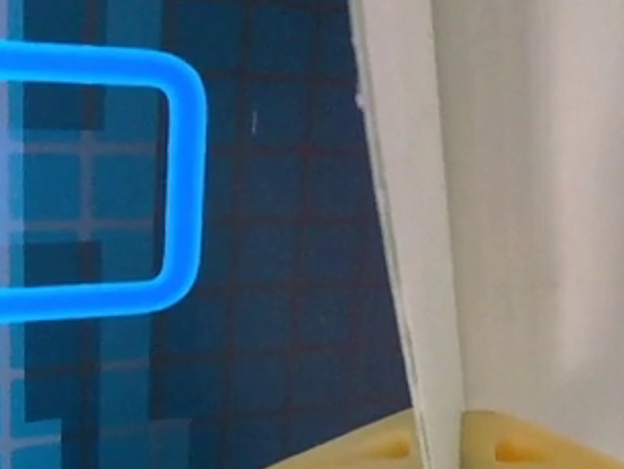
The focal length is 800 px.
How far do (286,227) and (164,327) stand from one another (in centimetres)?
8.0

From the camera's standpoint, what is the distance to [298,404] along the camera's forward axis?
0.468m

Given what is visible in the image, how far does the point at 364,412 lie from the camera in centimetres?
48.1

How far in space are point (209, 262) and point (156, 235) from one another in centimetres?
3.0

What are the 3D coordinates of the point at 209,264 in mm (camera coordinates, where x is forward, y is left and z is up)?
(426, 51, -14)

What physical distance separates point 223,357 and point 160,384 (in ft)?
0.111

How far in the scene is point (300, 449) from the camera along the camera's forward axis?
47.8 centimetres

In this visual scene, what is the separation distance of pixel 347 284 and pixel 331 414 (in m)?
0.081

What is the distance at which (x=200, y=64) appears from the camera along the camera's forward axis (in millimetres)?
390

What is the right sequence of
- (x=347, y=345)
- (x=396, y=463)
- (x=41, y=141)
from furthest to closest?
(x=347, y=345) → (x=41, y=141) → (x=396, y=463)

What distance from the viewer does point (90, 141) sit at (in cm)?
39.0

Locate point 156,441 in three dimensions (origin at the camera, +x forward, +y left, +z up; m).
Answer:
(0.451, 0.080, -0.108)

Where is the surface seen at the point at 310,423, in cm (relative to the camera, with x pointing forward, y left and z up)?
(47.4, -0.1, -10.7)

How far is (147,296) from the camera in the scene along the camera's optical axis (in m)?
0.423

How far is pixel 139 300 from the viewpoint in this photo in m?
0.422

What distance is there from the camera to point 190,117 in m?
0.397

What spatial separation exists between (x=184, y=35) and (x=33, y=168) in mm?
91

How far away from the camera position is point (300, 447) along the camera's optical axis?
0.477m

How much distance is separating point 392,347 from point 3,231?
0.707 feet

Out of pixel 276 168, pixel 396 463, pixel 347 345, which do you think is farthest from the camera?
pixel 347 345

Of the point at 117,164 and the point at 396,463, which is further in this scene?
the point at 117,164

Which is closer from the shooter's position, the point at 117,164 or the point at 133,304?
the point at 117,164
